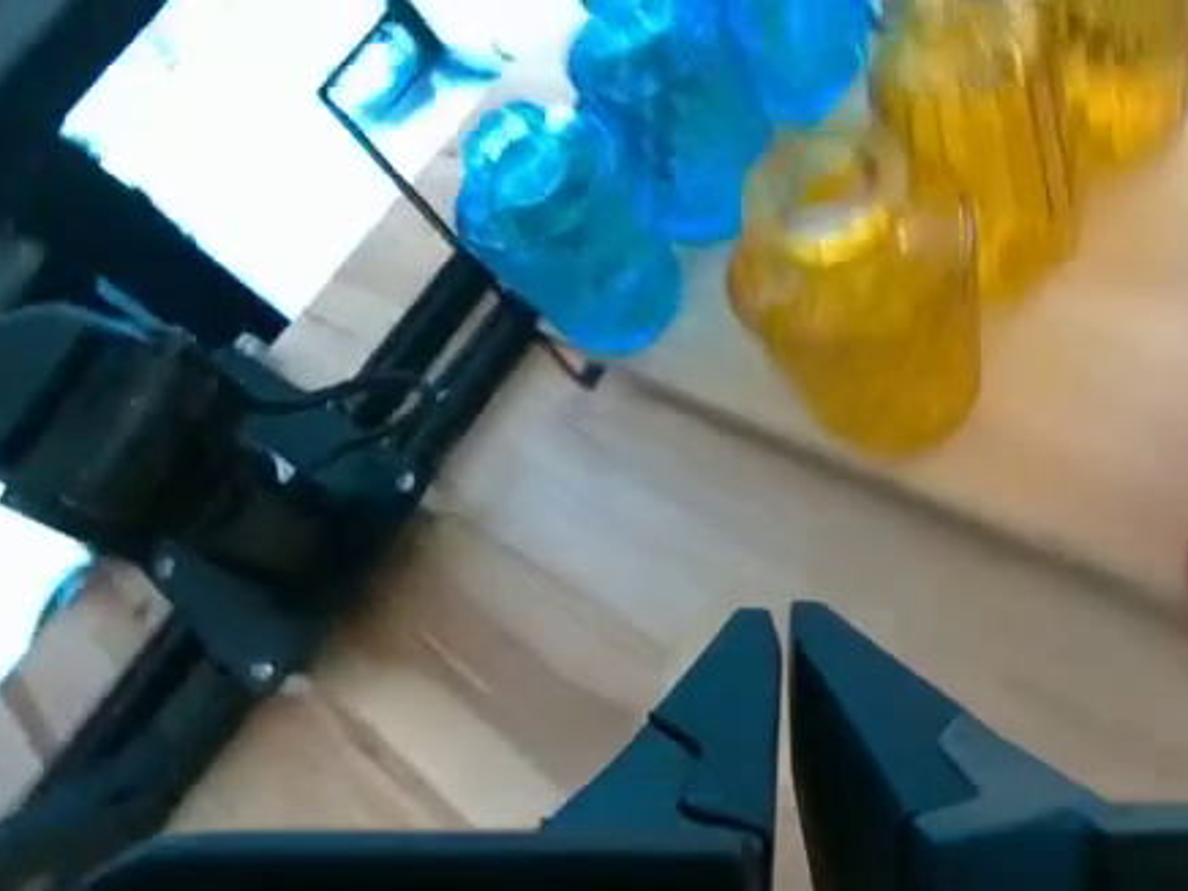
the yellow vase at column 854, row 301 width, estimated: 6.9 cm
the yellow vase at column 854, row 301 camera range: 23.4 cm
